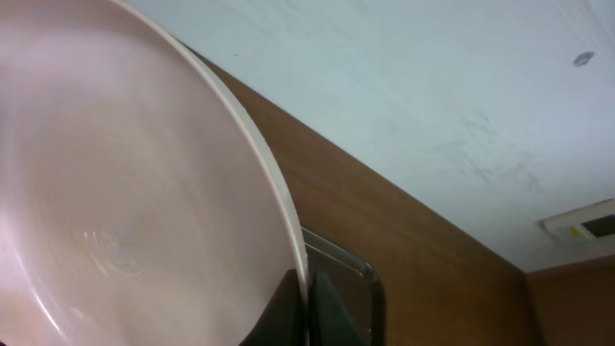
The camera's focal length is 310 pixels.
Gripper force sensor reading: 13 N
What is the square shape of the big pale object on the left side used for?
It isn't square; its edge is curved.
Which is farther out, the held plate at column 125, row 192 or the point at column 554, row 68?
the point at column 554, row 68
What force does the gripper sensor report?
13 N
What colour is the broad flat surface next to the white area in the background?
Brown
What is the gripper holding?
A pale plate or similar round dish
